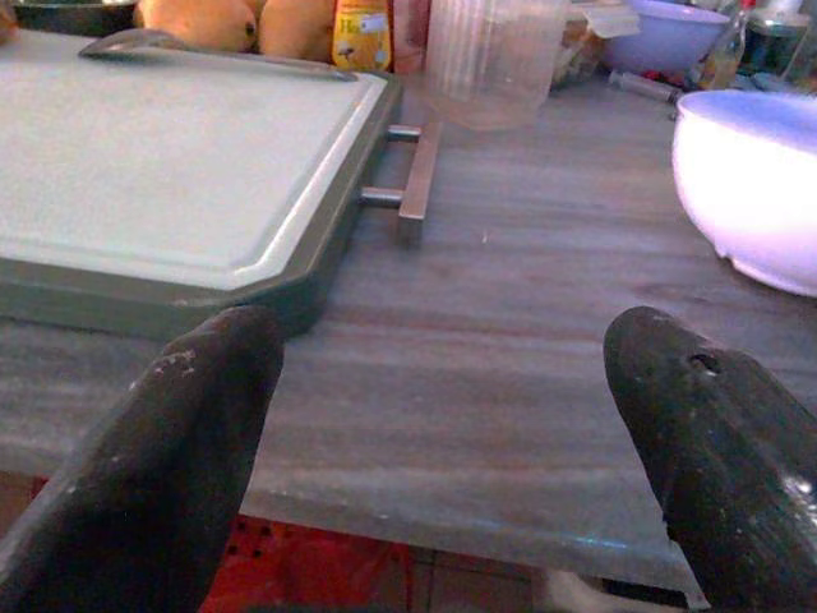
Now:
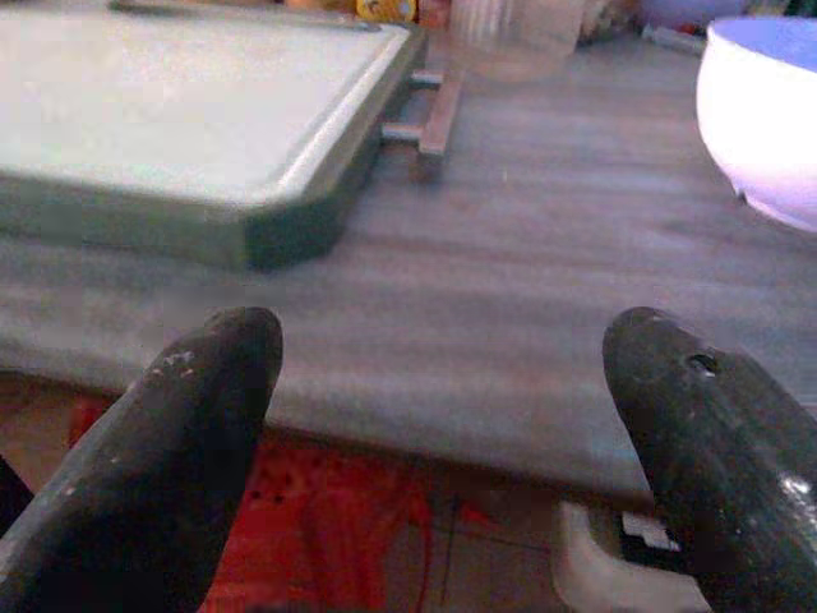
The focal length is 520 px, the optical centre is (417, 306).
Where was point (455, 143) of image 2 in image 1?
[433, 202]
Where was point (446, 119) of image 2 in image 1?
[424, 179]
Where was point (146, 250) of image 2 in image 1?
[119, 333]
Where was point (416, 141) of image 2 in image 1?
[397, 204]
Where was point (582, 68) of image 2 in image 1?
[554, 115]
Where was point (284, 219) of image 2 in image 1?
[264, 301]
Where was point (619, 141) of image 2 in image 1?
[594, 195]
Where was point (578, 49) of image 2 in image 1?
[550, 96]
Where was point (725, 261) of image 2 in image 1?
[702, 326]
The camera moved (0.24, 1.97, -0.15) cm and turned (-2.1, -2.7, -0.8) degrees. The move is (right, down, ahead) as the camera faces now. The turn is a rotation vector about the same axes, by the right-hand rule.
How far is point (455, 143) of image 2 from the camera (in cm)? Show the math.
In image 1: (433, 202)
Lens distortion: small
Corrected for the turn = (433, 202) rotated by (2.1, 2.7, 0.8) degrees = (459, 182)
Parallax in y = 182 - 143 = 39 px
Pixels from centre = 182 - 306 = -124 px
Depth = (focal length * move down - pixels from centre * move ahead) / parallax = (520 * 1.97 - (-124) * (-0.15)) / 39 = (1024.4 - 18.6) / 39 = 1005.8 / 39 = 25.8 cm
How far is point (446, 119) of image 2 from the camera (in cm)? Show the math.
In image 1: (424, 179)
Lens distortion: small
Corrected for the turn = (424, 179) rotated by (2.1, 2.7, 0.8) degrees = (451, 159)
Parallax in y = 159 - 119 = 40 px
Pixels from centre = 159 - 306 = -147 px
Depth = (focal length * move down - pixels from centre * move ahead) / parallax = (520 * 1.97 - (-147) * (-0.15)) / 40 = (1024.4 - 22.05) / 40 = 1002.35 / 40 = 25.1 cm
